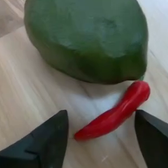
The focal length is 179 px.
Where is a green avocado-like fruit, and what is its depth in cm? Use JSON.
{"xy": [88, 33], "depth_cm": 7.9}
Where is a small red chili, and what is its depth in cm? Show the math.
Location: (114, 116)
Edges: (84, 140), (148, 84)
Apparent size = sqrt((148 - 84)^2 + (140 - 84)^2) = 85 px
Actual size ≈ 5.0 cm
Distance from the camera = focal length * actual size / apparent size = 179 * 5.0 / 85 = 10.5 cm
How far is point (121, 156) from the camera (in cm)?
10.8
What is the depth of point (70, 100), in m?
0.113
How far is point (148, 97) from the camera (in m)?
0.117
